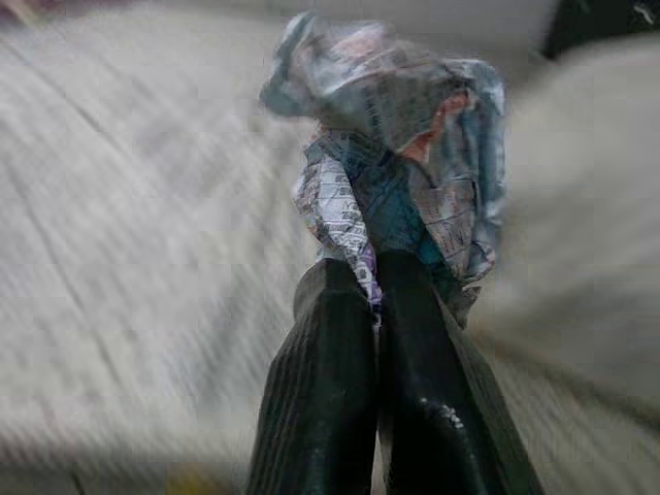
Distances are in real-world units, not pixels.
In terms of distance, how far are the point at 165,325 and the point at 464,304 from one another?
7.51 inches

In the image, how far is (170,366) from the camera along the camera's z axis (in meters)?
0.22

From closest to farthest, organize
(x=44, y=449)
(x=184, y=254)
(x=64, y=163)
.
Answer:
(x=44, y=449), (x=184, y=254), (x=64, y=163)

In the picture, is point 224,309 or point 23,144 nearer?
point 224,309

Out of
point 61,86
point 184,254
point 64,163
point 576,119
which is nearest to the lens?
point 576,119

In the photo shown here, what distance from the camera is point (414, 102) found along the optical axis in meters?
0.09

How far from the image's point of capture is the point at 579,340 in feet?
0.72

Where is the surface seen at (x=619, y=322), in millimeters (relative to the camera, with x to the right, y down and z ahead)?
(141, 37, 204)

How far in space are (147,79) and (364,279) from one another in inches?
25.38

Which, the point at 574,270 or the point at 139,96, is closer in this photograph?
the point at 574,270

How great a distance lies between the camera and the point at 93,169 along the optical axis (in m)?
0.38

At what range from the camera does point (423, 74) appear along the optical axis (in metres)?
0.09

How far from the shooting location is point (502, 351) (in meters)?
0.25

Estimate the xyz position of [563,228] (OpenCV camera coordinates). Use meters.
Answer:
(0.116, -0.008, 0.208)

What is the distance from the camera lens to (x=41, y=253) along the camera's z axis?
28.0 centimetres

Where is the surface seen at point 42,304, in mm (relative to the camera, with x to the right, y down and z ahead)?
(-167, 34, 244)

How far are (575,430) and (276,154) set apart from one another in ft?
1.16

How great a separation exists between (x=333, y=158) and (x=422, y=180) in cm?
2.1

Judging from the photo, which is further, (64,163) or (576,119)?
(64,163)

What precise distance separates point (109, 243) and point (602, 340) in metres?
0.31

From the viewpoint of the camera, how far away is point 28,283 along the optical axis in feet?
0.84

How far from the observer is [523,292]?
224 mm

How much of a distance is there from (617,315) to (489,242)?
14.8 cm
